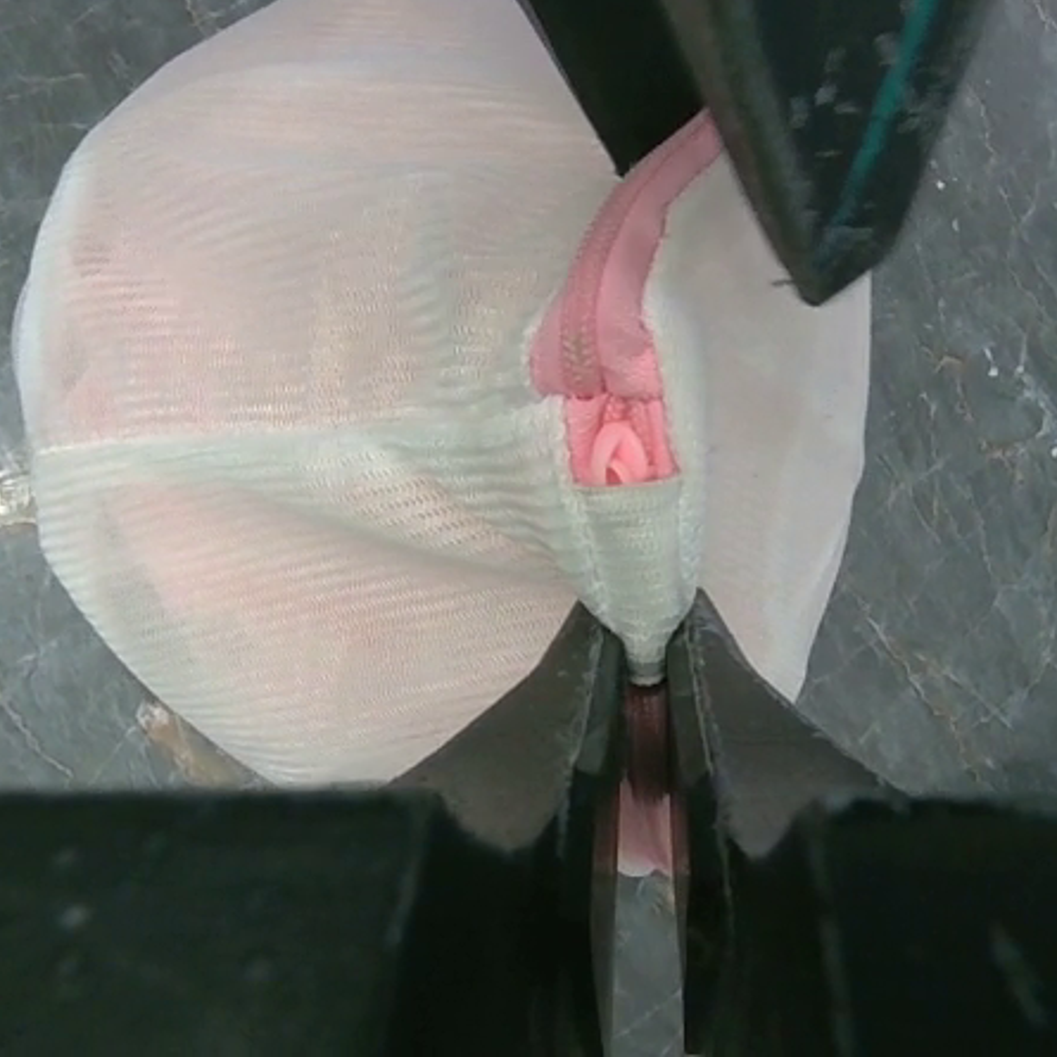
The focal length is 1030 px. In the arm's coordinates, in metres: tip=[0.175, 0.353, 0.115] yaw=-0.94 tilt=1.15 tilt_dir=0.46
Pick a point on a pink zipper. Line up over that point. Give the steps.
Pink zipper: pixel (597, 366)
Spot straight below the gripper: (500, 655)
Error right in the image ≈ -0.017 m (measured parallel to the ground, though from here the point appears right of the landing spot)
Error up in the image ≈ 0.024 m
Image right, in the arm's axes = (cos(yaw), sin(yaw)) = (cos(-0.94), sin(-0.94)) = (0.590, -0.808)
Image up, in the arm's axes = (-sin(yaw), cos(yaw)) = (0.808, 0.590)
Move = error right × image right + error up × image up = -0.017 × (0.590, -0.808) + 0.024 × (0.808, 0.590) = (0.009, 0.028) m
New position = tip + move = (0.175, 0.353) + (0.009, 0.028) = (0.184, 0.381) m
Length of the move = √(0.009² + 0.028²) = 0.029 m
Lined up to begin with (within 0.02 m)? 0.029 ≥ 0.02, so no
